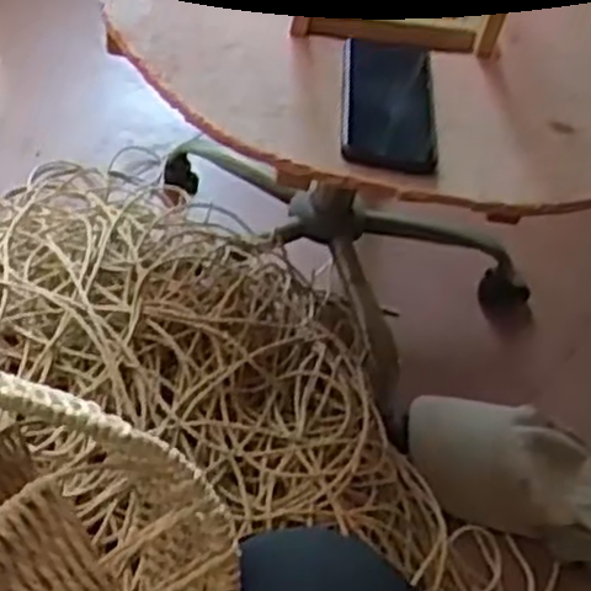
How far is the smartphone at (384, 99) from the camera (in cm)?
73.7
